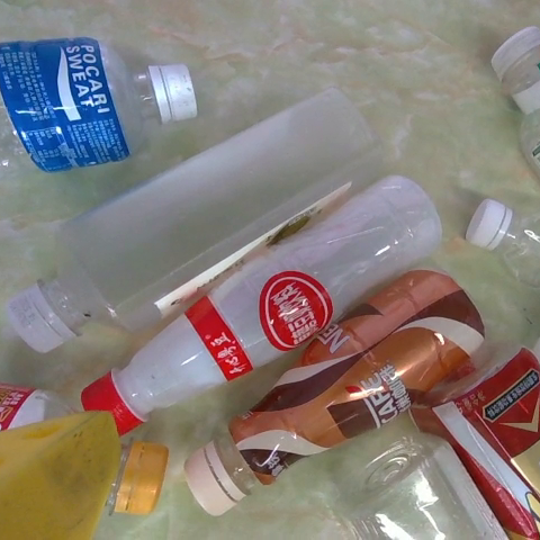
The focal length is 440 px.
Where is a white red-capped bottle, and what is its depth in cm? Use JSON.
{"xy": [270, 308], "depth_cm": 21.4}
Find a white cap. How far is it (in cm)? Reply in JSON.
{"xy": [170, 79], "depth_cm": 24.0}
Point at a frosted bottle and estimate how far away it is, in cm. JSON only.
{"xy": [141, 252], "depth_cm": 20.5}
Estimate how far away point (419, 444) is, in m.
0.227
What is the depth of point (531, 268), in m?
0.309
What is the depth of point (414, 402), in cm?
22.5
